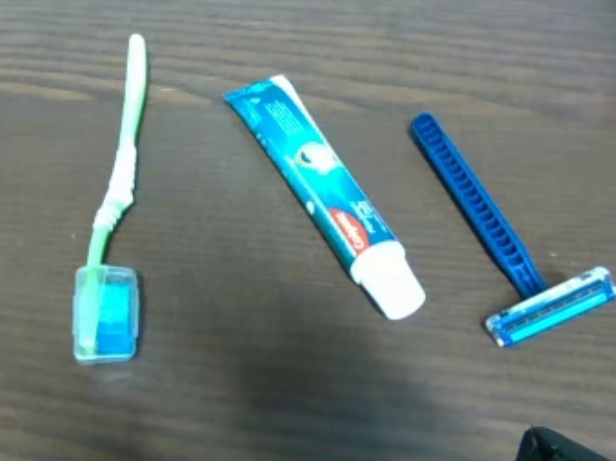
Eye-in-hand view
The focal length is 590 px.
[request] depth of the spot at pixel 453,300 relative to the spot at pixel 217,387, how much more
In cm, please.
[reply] 3.3 centimeters
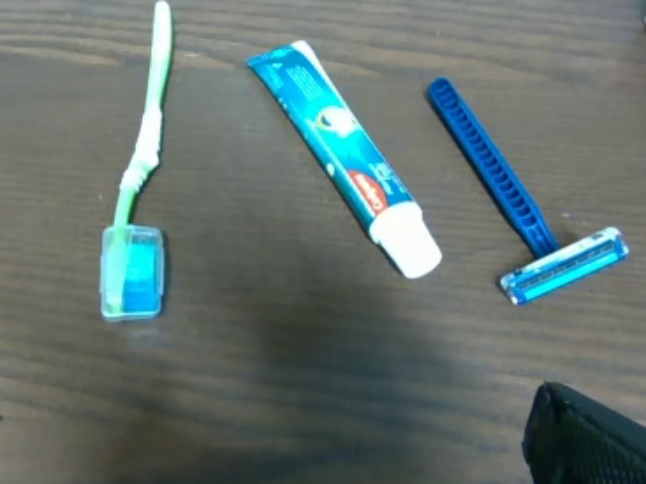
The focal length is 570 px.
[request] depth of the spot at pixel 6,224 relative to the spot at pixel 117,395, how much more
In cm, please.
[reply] 3.1 centimeters
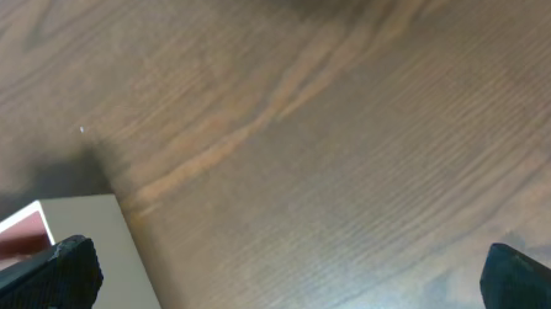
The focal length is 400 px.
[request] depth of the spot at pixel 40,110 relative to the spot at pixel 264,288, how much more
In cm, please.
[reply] 8.1 centimeters
